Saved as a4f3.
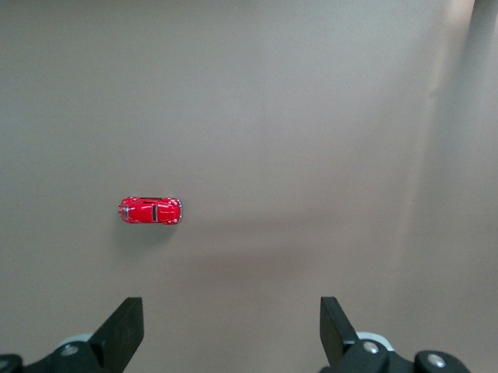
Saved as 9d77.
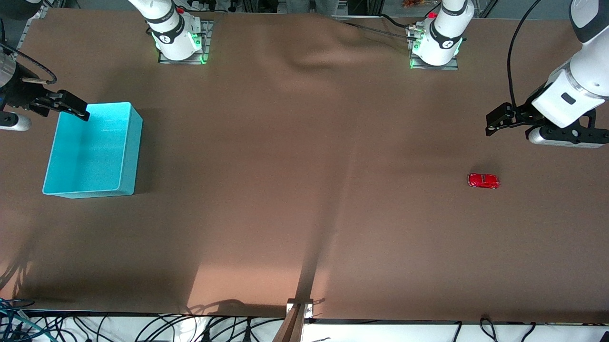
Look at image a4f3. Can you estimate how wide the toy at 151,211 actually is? 4.5 cm
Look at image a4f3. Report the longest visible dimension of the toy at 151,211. 10.4 cm
